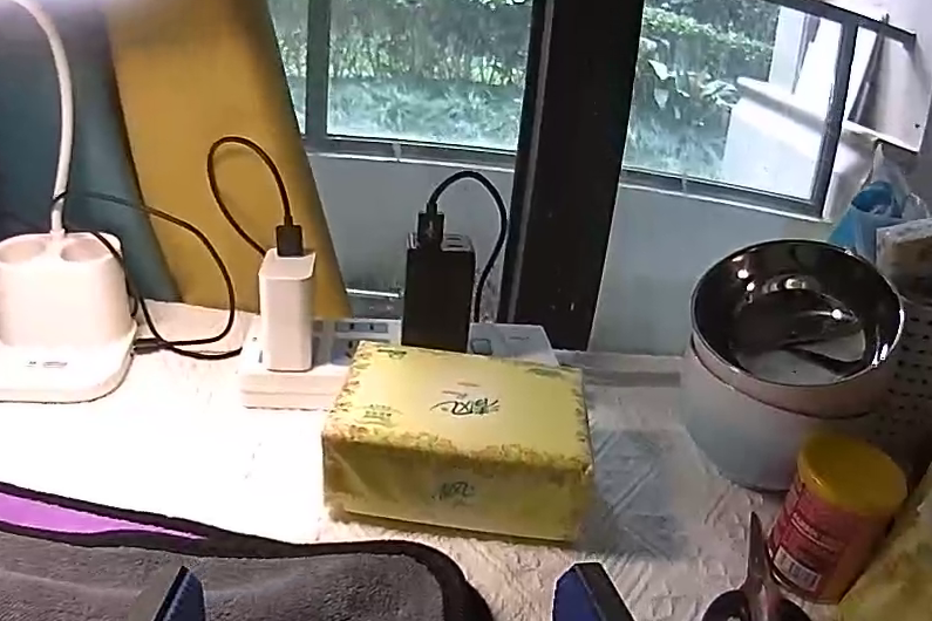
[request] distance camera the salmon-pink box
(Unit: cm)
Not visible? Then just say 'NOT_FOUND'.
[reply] NOT_FOUND
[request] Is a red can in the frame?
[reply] yes
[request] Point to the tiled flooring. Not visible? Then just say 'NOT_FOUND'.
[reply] NOT_FOUND
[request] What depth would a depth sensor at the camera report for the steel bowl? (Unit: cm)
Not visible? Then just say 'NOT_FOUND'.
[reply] about 35.0 centimetres
